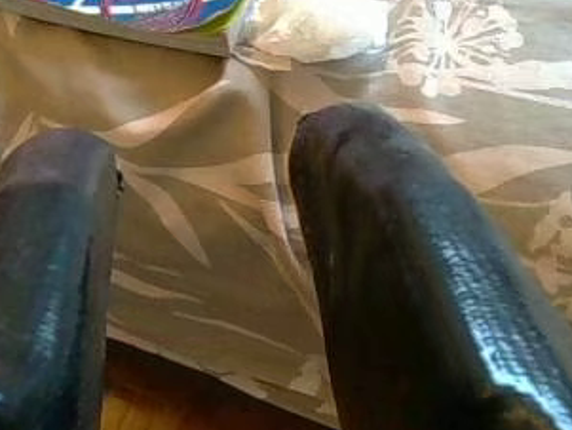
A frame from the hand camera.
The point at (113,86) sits 32.7 centimeters from the camera.
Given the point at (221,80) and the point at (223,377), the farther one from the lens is the point at (223,377).
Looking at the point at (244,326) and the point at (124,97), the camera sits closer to the point at (124,97).
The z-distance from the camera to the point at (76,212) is 6.8 centimeters.
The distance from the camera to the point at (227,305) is 40.0 centimeters.
